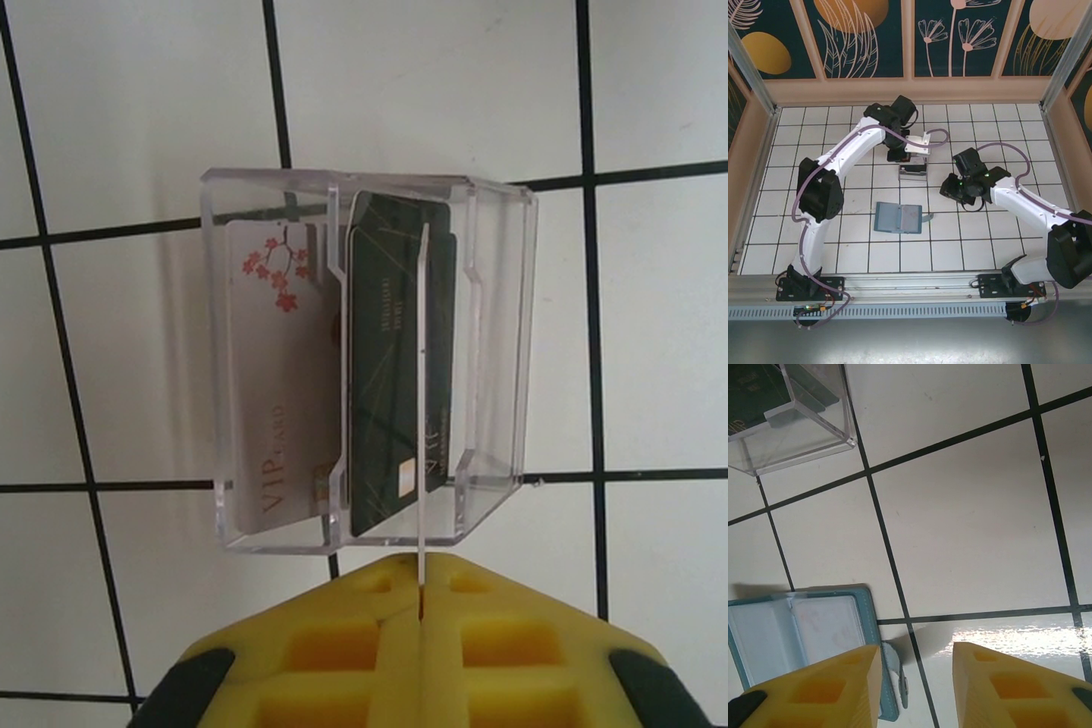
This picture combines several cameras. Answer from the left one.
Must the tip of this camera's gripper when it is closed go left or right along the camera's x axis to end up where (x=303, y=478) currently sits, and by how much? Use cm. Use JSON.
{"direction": "left", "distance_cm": 2.6}

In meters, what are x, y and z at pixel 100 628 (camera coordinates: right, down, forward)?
(-0.114, 0.115, 0.267)

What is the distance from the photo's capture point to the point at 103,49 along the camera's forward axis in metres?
0.22

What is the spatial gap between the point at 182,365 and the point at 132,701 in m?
0.16

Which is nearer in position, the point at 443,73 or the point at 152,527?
the point at 443,73

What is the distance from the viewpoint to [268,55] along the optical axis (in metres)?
0.20

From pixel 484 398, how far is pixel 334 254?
75mm

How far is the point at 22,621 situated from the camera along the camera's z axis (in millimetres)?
276

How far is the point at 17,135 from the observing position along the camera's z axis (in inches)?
9.13

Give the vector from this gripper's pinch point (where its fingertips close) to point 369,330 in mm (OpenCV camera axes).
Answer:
(-7, -44, 70)

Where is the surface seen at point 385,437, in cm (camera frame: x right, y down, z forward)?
(0.7, 2.1, 17.5)

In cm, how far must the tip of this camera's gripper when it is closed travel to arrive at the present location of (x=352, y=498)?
7.6

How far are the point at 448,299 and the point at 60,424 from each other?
0.550ft

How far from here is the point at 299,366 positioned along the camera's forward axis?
6.72 inches

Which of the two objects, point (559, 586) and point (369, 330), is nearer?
point (369, 330)

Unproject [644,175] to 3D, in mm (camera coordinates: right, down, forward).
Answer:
(88, -59, 182)

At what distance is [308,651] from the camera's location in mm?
71

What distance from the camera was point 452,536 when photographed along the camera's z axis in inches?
6.71

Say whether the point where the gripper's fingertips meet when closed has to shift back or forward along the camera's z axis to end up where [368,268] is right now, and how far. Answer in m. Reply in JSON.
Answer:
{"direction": "forward", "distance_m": 0.066}

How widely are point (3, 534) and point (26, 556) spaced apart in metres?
0.01

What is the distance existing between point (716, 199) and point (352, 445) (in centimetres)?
13.5

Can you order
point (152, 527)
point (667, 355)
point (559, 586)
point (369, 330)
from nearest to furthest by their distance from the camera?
1. point (369, 330)
2. point (667, 355)
3. point (559, 586)
4. point (152, 527)

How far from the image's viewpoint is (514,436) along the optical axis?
20.5cm

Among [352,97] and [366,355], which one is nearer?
[366,355]

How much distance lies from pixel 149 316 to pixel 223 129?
0.243 ft

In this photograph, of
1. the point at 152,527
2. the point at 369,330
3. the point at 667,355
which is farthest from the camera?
the point at 152,527

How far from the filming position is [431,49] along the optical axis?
191 mm
